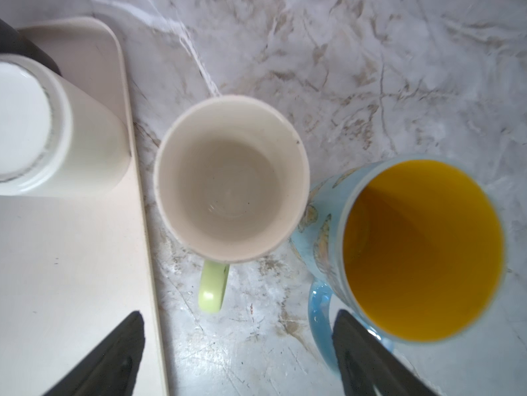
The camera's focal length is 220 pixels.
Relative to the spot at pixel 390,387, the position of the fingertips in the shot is higher.
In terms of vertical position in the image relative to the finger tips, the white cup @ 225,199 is further up.
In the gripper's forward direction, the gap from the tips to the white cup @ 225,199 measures 13.1 centimetres.
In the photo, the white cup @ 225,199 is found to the left of the gripper.
